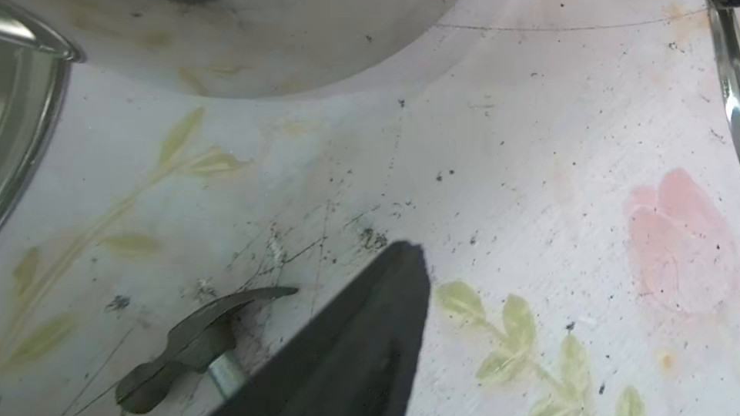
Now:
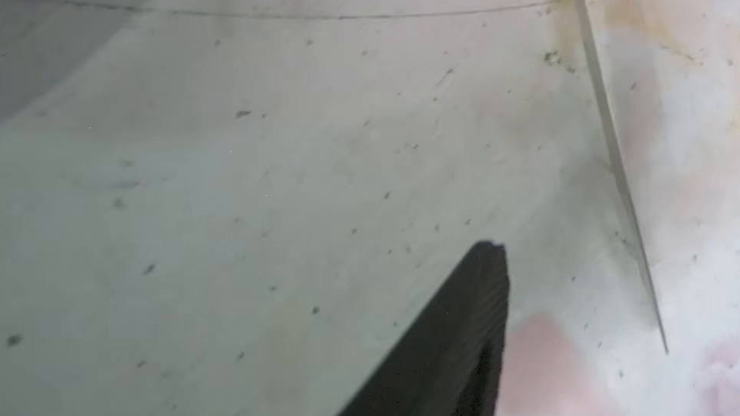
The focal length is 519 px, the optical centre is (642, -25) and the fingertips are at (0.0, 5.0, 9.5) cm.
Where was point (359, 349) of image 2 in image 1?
[594, 181]
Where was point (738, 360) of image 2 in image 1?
out of view
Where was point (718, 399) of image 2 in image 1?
out of view
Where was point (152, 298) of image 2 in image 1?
[504, 156]
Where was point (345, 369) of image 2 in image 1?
[589, 190]
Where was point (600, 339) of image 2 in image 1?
[708, 182]
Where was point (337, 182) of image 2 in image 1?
[578, 105]
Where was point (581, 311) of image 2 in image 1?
[698, 168]
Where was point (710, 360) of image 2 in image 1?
out of view
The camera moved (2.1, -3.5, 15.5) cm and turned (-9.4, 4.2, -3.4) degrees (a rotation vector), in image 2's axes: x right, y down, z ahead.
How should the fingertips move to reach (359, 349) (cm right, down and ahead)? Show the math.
In image 1: (594, 181)
Lens distortion: small
Without the rotation = (594, 181) rotated by (9.4, -4.2, 3.4) degrees = (549, 85)
Disparity in y = 85 - 349 = -264 px
Pixels from centre = 85 - (-25) = 110 px
Depth = (focal length * move down - pixels from centre * move ahead) / disparity = (519 * (-3.5) - 110 * 15.5) / (-264) = (-1816.5 - 1705) / (-264) = -3521.5 / (-264) = 13.3 cm
Right of the camera ~ -7.3 cm
Down from the camera ~ 9.0 cm
Offset = (right, down, depth) - fingertips = (-7.3, 9.0, 13.3) - (0.0, 5.0, 9.5) = (-7.3, 4.0, 3.8) cm
Would the fingertips close on that exact spot? no
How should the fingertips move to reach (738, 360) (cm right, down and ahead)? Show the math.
In image 1: out of view, so can't triangulate
Estimated depth ~ 14.8 cm
Right of the camera ~ 2.7 cm
Down from the camera ~ 10.3 cm
Offset = (right, down, depth) - fingertips = (2.7, 10.3, 14.8) - (0.0, 5.0, 9.5) = (2.7, 5.3, 5.3) cm
Would the fingertips close on that exact spot? no
